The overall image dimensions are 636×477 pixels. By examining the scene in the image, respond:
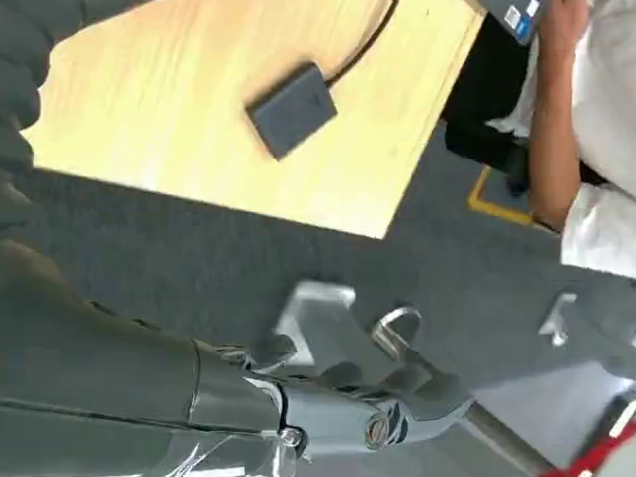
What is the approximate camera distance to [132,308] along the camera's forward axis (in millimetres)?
1271

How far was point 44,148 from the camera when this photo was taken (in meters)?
0.316

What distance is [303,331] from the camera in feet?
5.086

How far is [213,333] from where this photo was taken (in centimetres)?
146.5
